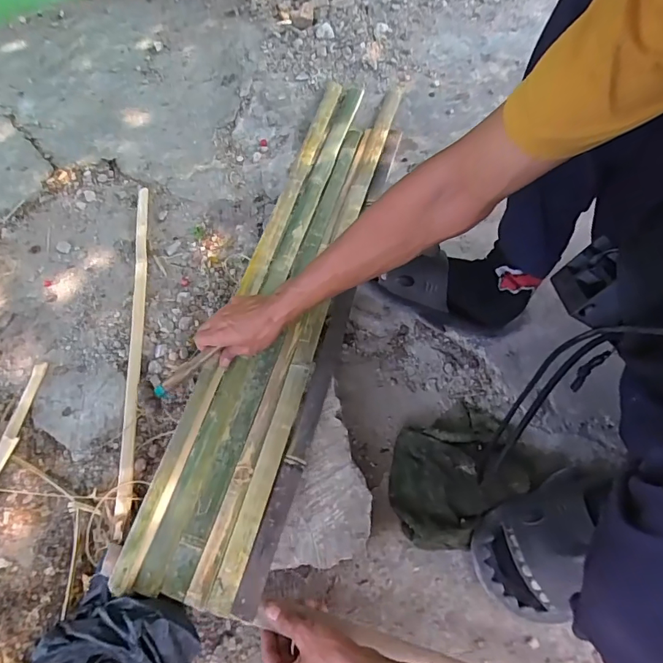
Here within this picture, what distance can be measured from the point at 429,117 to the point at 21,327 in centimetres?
94.7

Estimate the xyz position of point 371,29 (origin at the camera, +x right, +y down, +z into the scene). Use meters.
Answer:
(0.102, -0.775, 1.094)

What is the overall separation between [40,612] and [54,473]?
0.18 meters

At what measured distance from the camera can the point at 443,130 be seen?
37.40 inches

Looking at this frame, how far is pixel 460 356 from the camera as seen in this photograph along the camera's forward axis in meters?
0.74

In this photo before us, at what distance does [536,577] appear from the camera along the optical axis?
0.56 meters

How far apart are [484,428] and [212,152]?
0.81 m

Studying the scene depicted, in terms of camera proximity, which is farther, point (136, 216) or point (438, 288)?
point (136, 216)

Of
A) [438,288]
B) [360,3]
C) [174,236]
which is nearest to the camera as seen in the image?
[438,288]

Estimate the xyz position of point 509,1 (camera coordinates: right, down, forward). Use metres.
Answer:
(0.473, -0.882, 1.166)

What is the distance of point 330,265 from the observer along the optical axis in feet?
1.68

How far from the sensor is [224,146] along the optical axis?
3.274ft

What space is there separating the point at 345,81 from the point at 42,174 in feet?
2.51

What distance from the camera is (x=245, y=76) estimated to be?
1.06 meters

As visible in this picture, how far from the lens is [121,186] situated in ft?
3.21

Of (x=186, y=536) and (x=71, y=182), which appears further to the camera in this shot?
(x=71, y=182)

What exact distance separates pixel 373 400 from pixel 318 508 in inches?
7.63

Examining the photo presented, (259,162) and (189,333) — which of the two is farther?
(259,162)

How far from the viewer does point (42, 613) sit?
0.59 metres

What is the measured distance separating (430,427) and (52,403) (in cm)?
61.4

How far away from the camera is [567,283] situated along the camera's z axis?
0.40m

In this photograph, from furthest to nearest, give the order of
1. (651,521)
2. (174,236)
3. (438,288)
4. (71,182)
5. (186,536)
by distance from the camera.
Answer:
(71,182), (174,236), (438,288), (186,536), (651,521)

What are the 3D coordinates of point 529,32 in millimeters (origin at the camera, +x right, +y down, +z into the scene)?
(487, -742, 1094)
